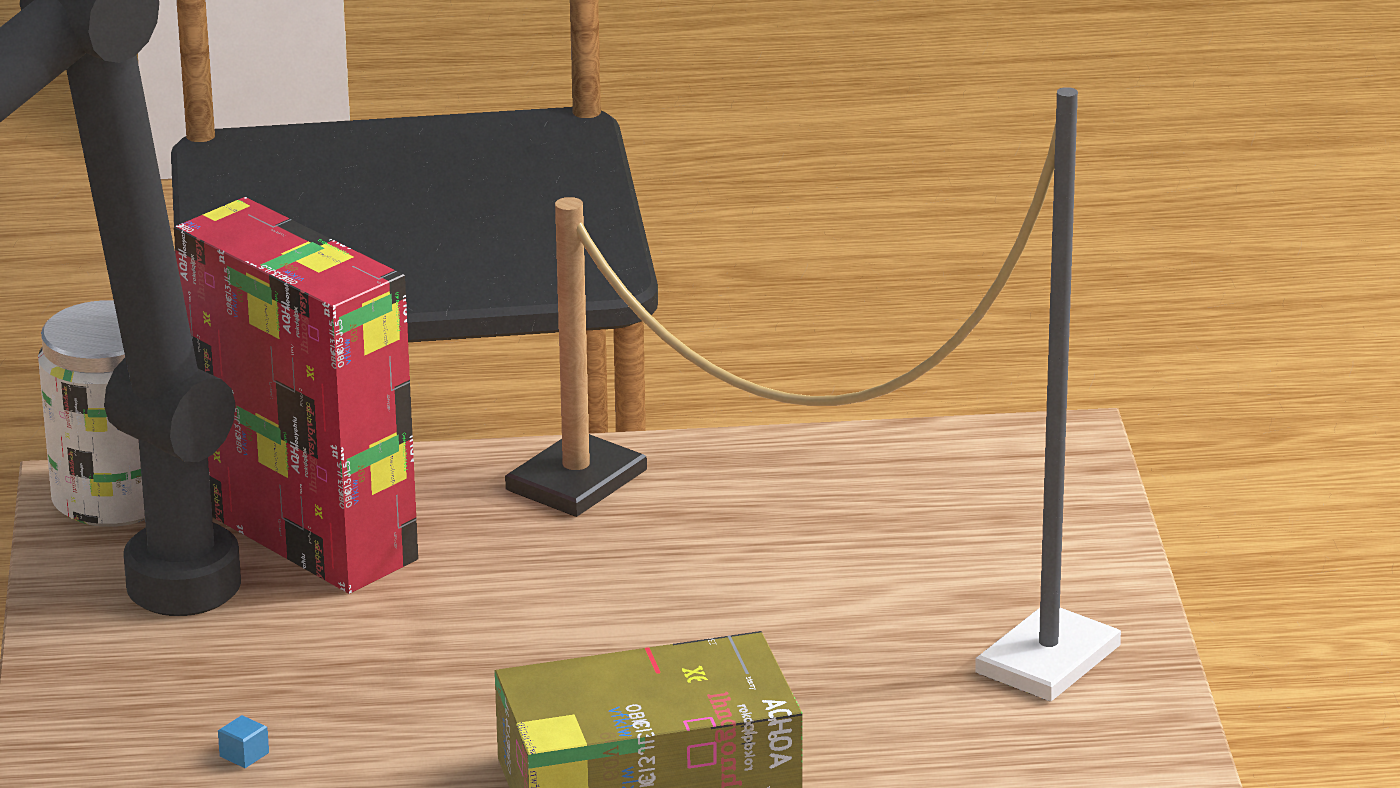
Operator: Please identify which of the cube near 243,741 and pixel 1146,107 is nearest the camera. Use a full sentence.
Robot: Of pixel 1146,107 and the cube near 243,741, the one nearer the lens is the cube near 243,741.
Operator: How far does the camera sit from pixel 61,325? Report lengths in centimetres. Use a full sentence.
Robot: Pixel 61,325 lies at roughly 307cm from the camera.
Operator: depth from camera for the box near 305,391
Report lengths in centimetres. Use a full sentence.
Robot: In this image, the depth of the box near 305,391 is roughly 297cm.
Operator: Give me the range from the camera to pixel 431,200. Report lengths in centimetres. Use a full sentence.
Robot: The distance between the lens and pixel 431,200 is 427cm.
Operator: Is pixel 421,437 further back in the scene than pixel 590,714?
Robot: Yep
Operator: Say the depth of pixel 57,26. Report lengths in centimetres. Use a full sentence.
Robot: The camera is separated from pixel 57,26 by 276cm.
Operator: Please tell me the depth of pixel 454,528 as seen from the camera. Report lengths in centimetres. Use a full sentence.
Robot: The depth of pixel 454,528 is 310cm.
